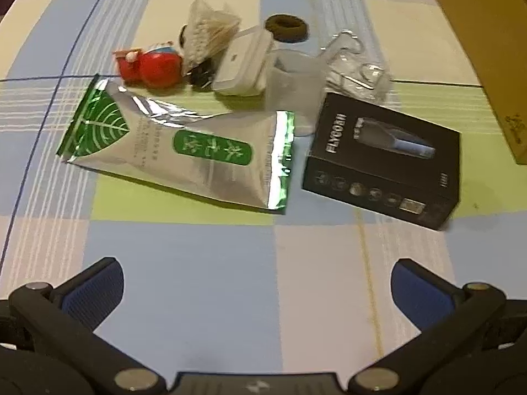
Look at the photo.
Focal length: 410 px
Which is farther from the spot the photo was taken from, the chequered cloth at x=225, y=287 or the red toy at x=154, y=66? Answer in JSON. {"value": "red toy"}
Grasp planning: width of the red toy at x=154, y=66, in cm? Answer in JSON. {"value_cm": 3.8}
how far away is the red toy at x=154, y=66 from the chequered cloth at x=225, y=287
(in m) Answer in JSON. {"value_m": 0.216}
